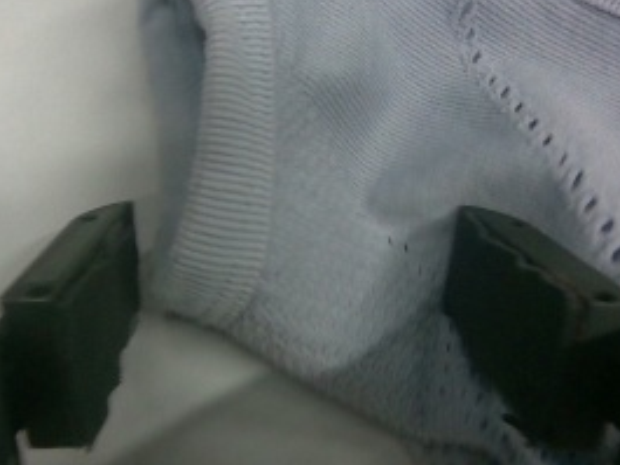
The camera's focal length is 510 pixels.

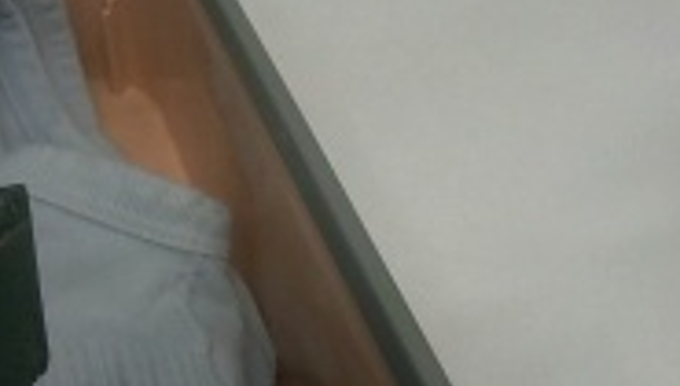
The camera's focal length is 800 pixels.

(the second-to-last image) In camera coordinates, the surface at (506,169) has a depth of 11.5 cm.
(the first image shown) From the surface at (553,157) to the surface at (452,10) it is 5.0 cm.
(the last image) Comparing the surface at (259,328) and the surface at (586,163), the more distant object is the surface at (586,163).
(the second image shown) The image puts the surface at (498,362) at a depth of 23.2 cm.
